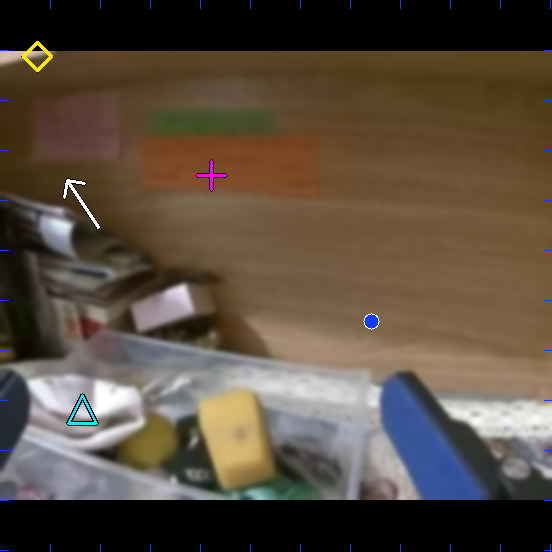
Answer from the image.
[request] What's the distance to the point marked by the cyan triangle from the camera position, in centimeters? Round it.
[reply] The camera sees the point marked by the cyan triangle at a depth of 27 centimeters.
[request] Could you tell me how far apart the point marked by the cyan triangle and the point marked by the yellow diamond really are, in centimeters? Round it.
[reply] The Euclidean distance from the point marked by the cyan triangle to the point marked by the yellow diamond measures 26 centimeters.
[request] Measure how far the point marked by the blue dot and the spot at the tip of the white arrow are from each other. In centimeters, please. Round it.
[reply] The distance of the point marked by the blue dot from the spot at the tip of the white arrow is about 42 centimeters.
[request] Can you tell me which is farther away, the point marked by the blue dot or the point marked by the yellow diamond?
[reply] Checking the point marked by the blue dot against the point marked by the yellow diamond, the farther from the camera turns out to be the point marked by the blue dot.
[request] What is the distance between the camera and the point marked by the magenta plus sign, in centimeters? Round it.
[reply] The estimated depth of the point marked by the magenta plus sign from the camera is 47 centimeters.
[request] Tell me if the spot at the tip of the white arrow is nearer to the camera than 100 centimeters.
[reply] yes
